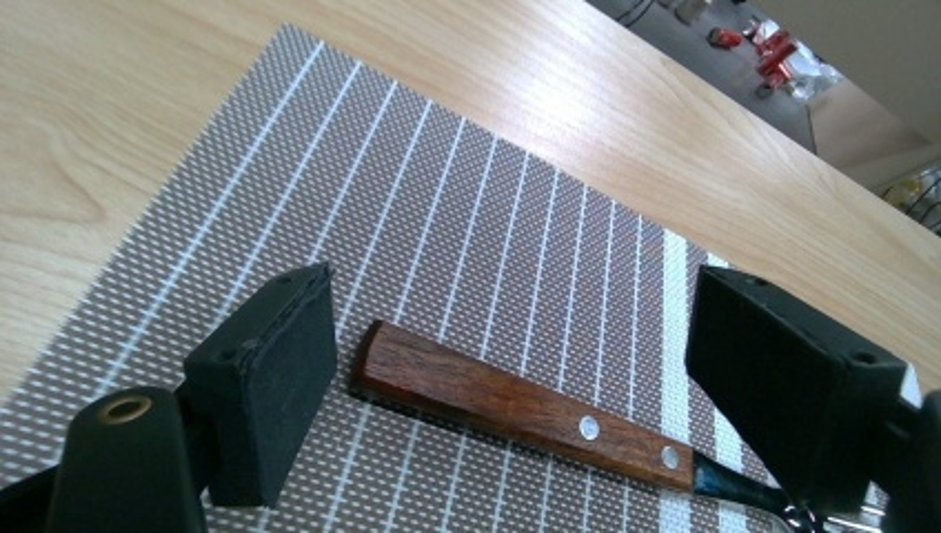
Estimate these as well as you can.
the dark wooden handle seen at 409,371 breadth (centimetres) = 1.4
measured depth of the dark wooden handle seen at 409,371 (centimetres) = 11.2
